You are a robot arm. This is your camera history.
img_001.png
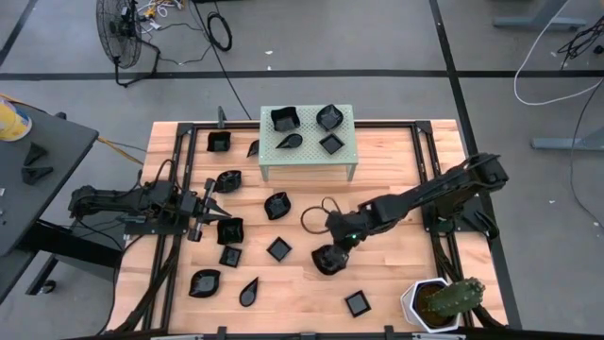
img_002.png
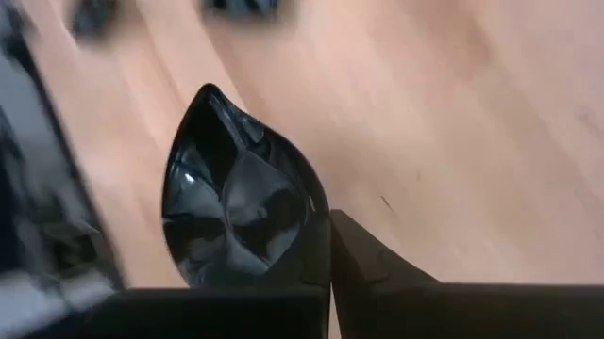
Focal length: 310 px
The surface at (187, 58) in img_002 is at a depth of 0.24 metres.
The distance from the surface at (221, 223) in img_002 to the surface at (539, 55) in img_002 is 0.17 metres.
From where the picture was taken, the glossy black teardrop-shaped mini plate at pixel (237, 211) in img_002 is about 0.13 metres away.
